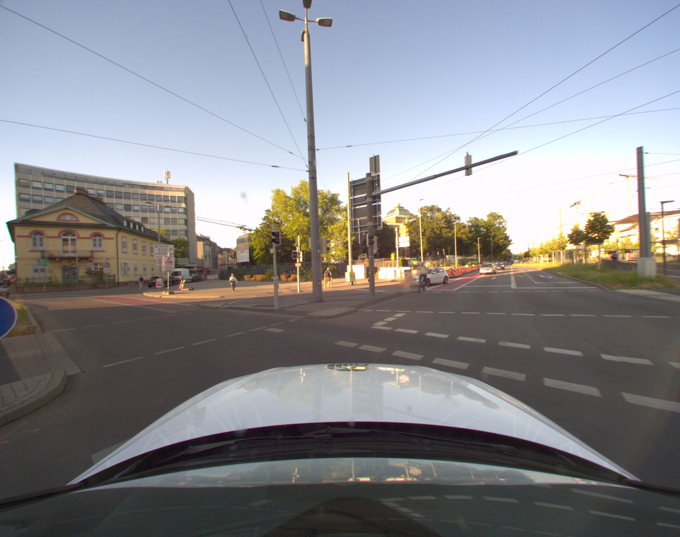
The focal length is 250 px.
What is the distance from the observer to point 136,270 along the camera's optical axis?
4407cm

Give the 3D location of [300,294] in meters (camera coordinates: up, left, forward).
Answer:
(-1.94, 3.19, 18.17)

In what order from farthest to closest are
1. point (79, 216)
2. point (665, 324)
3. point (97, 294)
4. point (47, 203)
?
1. point (47, 203)
2. point (79, 216)
3. point (97, 294)
4. point (665, 324)

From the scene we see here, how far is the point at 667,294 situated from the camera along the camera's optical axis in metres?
9.50

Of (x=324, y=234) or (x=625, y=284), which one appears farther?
(x=324, y=234)

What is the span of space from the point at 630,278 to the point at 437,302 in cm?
1093

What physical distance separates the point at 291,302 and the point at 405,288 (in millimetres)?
9510

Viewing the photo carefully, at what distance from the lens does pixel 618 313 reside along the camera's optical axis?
686 cm

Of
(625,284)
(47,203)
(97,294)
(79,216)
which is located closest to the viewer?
(625,284)

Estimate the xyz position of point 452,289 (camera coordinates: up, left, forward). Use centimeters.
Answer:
(-137, -669, 1573)

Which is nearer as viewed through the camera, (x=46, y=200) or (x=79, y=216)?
(x=79, y=216)

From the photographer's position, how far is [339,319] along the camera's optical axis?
7.77 metres

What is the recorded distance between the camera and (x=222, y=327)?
7314 millimetres

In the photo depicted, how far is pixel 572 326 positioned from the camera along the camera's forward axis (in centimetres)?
579

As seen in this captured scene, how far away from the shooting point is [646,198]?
636 inches

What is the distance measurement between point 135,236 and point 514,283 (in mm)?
55081

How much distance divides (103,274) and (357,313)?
4075cm

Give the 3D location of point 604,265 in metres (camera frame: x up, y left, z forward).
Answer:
(0.12, -23.39, 22.96)

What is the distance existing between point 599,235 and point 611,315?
78.6 feet

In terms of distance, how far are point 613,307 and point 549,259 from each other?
2430 inches

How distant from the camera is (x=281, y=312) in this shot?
9617 mm

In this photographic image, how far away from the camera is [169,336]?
21.4ft

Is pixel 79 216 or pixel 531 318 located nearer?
pixel 531 318
